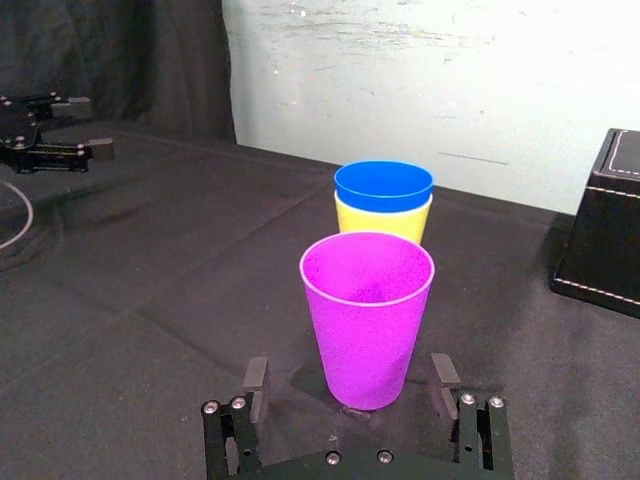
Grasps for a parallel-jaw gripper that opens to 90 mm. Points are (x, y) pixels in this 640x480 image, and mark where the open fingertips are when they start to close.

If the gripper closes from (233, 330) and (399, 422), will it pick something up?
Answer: No

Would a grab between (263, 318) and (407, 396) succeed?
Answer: No

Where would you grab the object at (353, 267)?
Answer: [[282, 305], [449, 315]]

